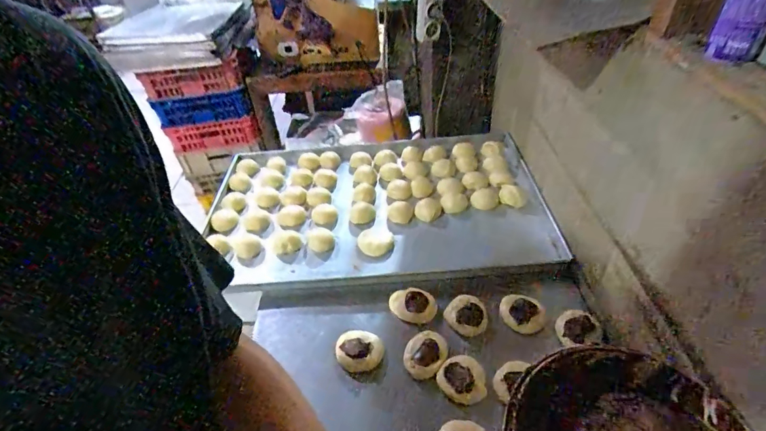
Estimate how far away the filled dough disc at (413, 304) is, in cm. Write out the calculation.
Endpoints: (388, 306), (437, 306)
Actual size ≈ 8.3 cm
Size in pixels = 437 − 388 = 49 px
Focal length ≈ 410 px
Depth = focal length × actual size / size in pixels = 410 × 8.3 / 49 = 69.4 cm
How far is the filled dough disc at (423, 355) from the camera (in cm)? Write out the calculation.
Endpoints: (425, 330), (425, 379)
Actual size ≈ 7.4 cm
Size in pixels = 379 − 330 = 49 px
Depth = focal length × actual size / size in pixels = 410 × 7.4 / 49 = 61.9 cm
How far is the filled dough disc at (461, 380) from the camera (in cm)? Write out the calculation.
Endpoints: (435, 379), (486, 379)
Actual size ≈ 7.2 cm
Size in pixels = 486 − 435 = 51 px
Depth = focal length × actual size / size in pixels = 410 × 7.2 / 51 = 57.9 cm
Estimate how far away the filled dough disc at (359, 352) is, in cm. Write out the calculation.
Endpoints: (334, 351), (384, 351)
Actual size ≈ 7.7 cm
Size in pixels = 384 − 334 = 50 px
Depth = focal length × actual size / size in pixels = 410 × 7.7 / 50 = 63.1 cm
